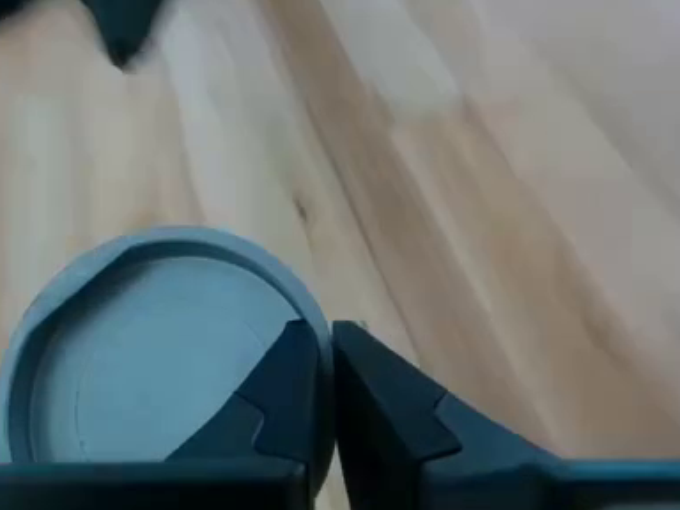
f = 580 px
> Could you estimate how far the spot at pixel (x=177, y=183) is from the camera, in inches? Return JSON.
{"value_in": 13.0}
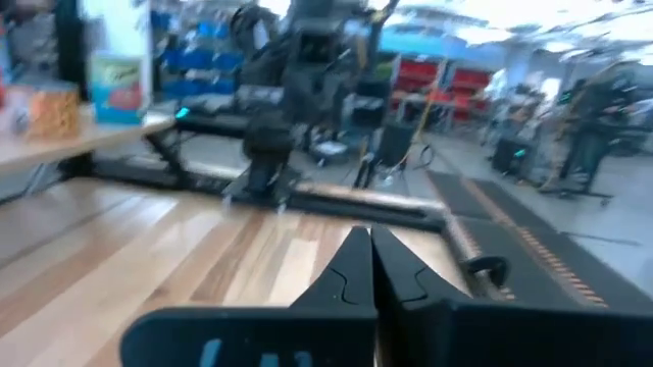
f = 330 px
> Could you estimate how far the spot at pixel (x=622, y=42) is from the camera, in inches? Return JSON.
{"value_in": 151.3}
